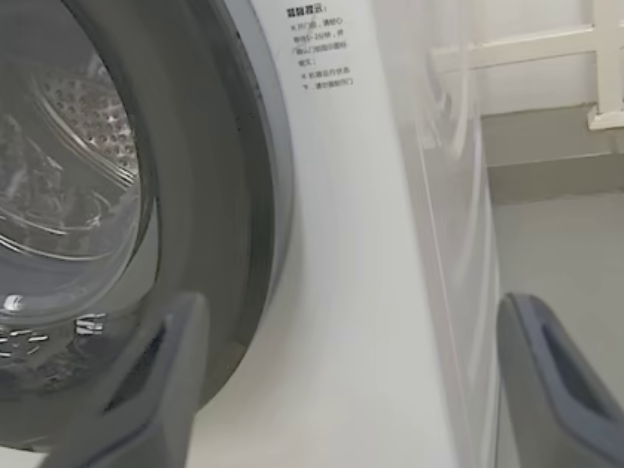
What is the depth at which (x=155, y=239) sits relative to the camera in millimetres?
443

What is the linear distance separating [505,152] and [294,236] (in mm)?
809

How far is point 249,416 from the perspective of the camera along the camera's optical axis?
20.89 inches

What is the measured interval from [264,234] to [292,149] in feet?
0.170

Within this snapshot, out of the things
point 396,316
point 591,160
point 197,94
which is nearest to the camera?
point 197,94

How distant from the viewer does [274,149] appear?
15.12 inches

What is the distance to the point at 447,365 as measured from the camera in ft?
1.577

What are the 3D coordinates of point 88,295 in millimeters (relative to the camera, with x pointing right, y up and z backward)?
(-157, -44, -521)

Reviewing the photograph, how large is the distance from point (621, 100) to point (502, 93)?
0.639ft

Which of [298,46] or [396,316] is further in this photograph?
[396,316]

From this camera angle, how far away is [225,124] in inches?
14.68

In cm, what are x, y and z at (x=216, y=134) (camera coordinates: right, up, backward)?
(-5.0, 5.1, -37.8)

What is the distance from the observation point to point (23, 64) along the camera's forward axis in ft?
1.587

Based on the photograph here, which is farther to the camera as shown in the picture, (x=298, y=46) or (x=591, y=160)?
(x=591, y=160)

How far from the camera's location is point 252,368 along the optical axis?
1.668 ft

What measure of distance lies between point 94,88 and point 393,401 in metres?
0.282

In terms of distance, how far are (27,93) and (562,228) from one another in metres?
0.837

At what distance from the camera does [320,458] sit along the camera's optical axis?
1.753 ft

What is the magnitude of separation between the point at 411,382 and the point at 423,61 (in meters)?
0.207

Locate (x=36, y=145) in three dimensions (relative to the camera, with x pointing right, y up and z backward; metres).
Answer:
(-0.195, 0.062, -0.519)

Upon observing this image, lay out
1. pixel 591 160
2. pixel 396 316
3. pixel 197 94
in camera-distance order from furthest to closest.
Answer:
pixel 591 160 → pixel 396 316 → pixel 197 94

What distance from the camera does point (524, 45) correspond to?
1.151 m
